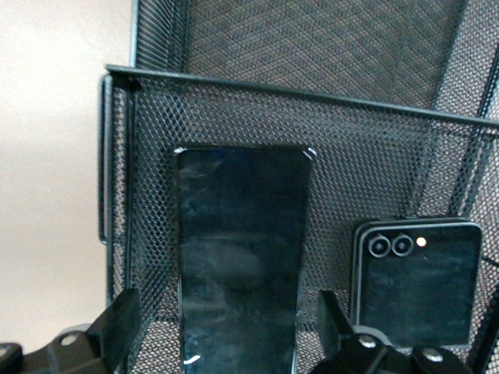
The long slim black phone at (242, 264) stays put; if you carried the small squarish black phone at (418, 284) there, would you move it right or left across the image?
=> left
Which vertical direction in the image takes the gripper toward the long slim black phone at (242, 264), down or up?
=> up
